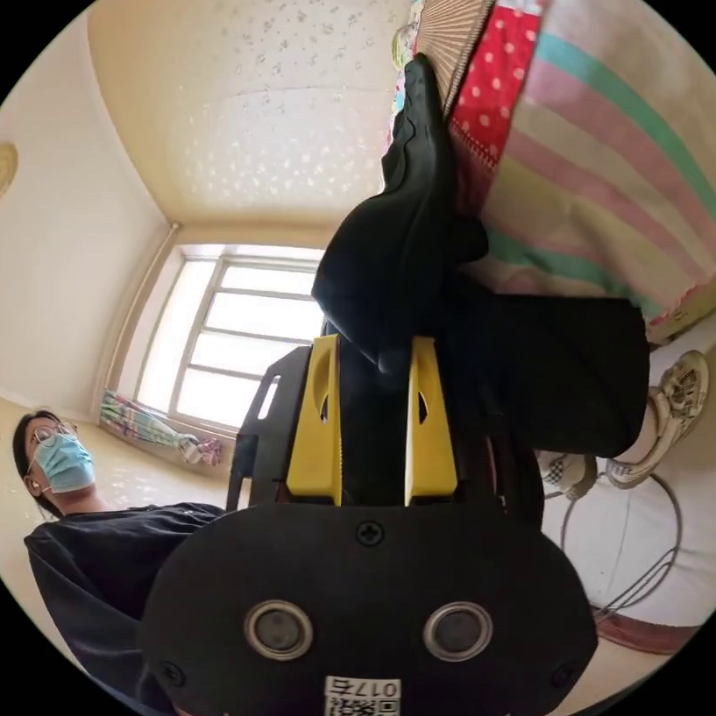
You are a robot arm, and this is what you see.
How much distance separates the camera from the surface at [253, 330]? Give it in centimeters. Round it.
230 cm
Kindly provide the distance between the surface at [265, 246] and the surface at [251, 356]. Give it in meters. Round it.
1.17 m
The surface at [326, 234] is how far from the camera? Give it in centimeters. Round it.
235 cm
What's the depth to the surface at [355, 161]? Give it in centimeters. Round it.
160 cm
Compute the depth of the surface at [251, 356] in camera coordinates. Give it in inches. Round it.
87 in
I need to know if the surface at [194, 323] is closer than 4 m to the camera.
Yes
